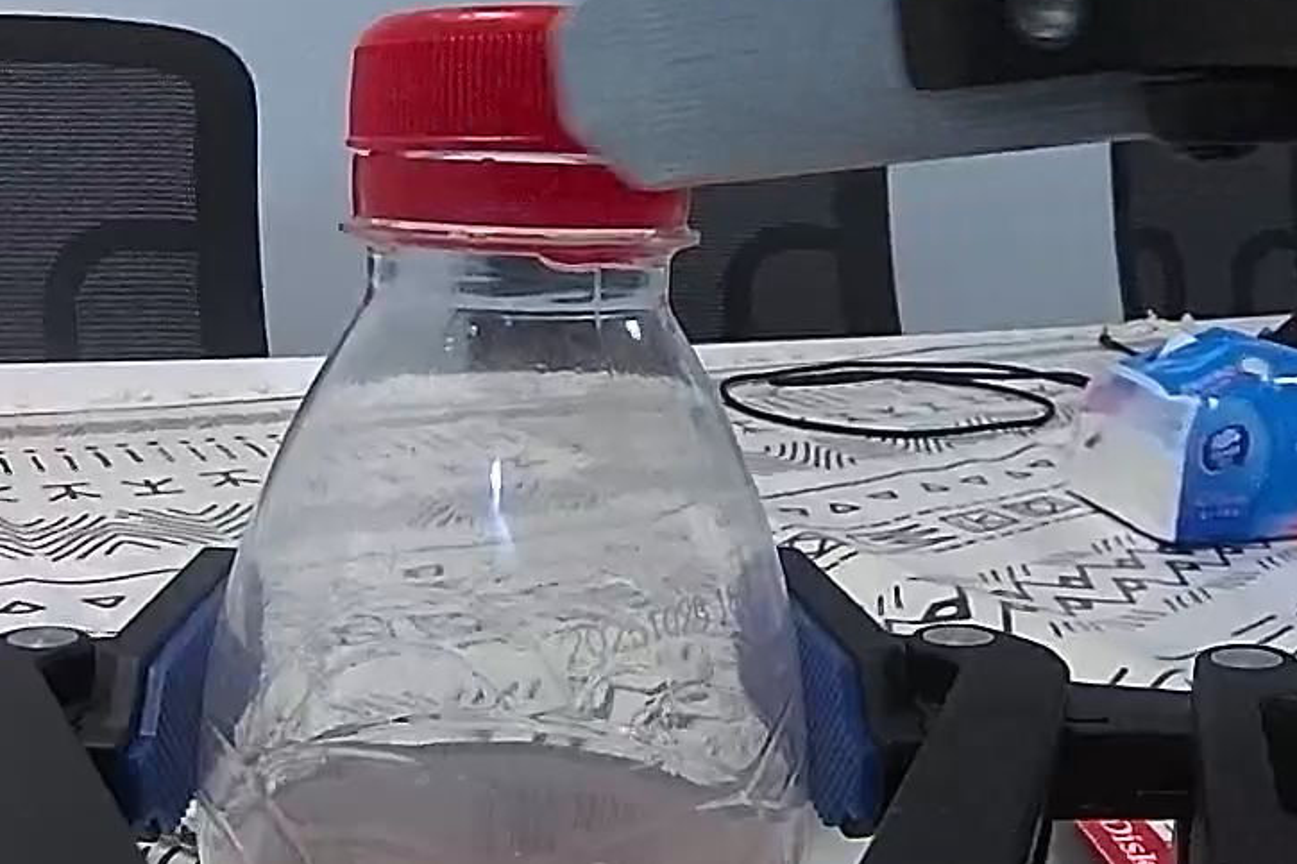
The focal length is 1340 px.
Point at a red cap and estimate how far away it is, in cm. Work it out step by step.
Pixel: (457, 127)
Endpoints: (515, 233), (520, 4)
Span in the image = sqrt((520 - 515)^2 + (233 - 4)^2) = 229 px
Real span ≈ 1.9 cm
Depth = focal length * real span / span in the image = 1340 * 1.9 / 229 = 11.1 cm
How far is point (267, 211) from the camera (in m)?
1.705
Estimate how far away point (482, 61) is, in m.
0.109
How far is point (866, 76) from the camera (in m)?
0.097
